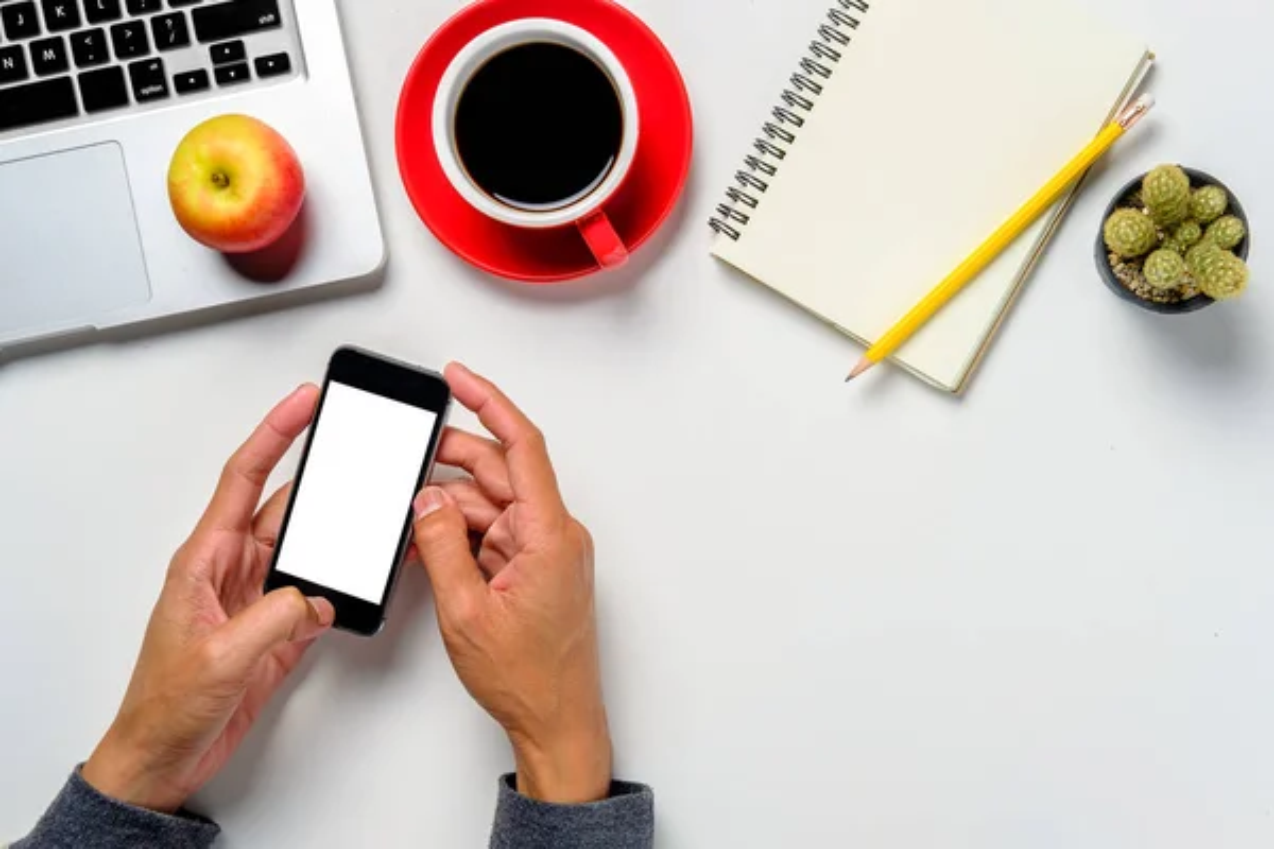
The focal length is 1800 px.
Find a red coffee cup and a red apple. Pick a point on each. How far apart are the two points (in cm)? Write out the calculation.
Red coffee cup: at (540, 213), depth ≈ 78.7 cm
Red apple: at (236, 183), depth ≈ 77.9 cm
Gap in the image plane ≈ 13.1 cm
Depth gap = 78.7 - 77.9 = 0.8 cm
Straight-line distance = √(gap in the image plane² + depth gap²) = √(13.1² + 0.8²) = 13.1 cm
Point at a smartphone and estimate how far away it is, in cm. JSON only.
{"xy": [359, 484], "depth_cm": 80.1}
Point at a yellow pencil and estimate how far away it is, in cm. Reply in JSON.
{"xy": [1003, 236], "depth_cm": 81.0}
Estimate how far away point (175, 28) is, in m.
0.799
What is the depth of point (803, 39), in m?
0.830
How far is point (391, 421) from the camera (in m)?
0.803
